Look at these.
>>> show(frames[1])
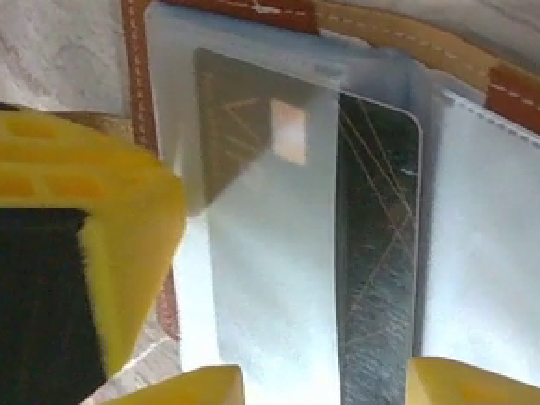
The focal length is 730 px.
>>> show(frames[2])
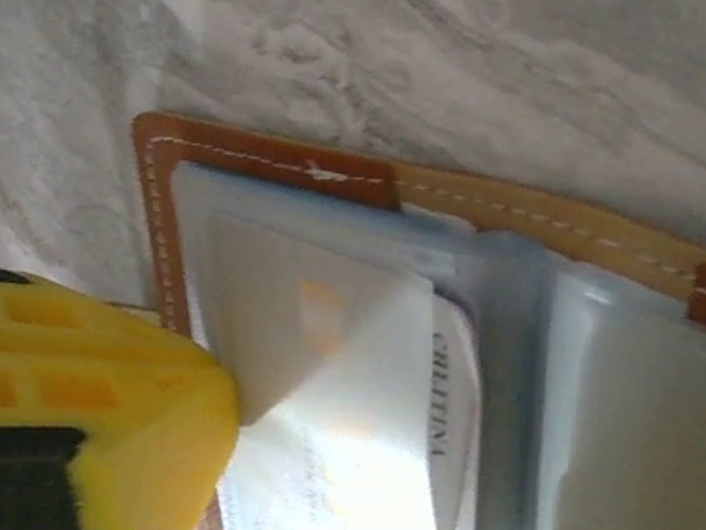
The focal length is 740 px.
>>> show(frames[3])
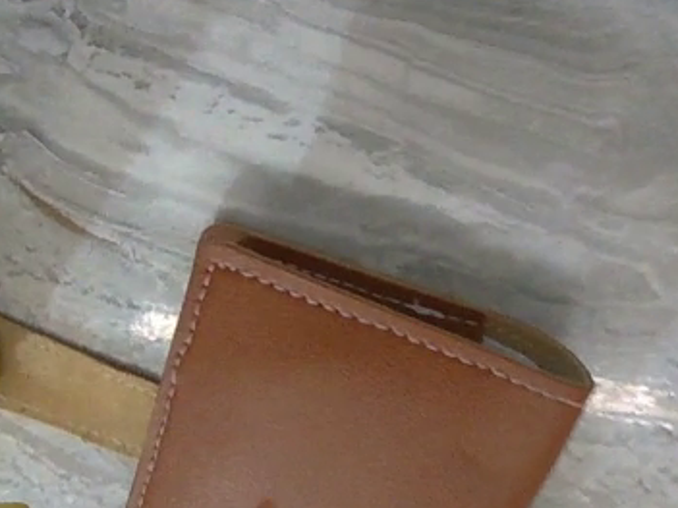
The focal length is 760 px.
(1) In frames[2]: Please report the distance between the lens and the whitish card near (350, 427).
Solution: Maybe 10.9 cm.
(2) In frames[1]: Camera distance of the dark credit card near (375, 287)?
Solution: The camera is 13.2 cm from the dark credit card near (375, 287).
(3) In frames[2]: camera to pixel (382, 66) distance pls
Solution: 9.7 cm from the camera.
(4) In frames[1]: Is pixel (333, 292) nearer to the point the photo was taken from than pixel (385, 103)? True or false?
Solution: false
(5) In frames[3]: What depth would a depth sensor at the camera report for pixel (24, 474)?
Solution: Approximately 18.3 cm.
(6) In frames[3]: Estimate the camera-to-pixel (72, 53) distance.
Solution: Roughly 14.5 cm.
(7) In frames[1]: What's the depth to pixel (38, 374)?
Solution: I'd estimate 13.4 cm.
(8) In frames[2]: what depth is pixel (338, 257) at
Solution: It's roughly 10.2 cm from the lens.
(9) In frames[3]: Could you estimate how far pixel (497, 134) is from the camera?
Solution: Estimated at 13.3 cm.
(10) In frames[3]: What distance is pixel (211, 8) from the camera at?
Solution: The depth is 13.6 cm.
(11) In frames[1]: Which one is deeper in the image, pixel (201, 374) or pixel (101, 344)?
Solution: It would be pixel (101, 344).
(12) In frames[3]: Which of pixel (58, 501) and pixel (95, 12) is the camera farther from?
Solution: The more distant is pixel (58, 501).
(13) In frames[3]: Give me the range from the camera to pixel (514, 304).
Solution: Looks like 14.3 cm.
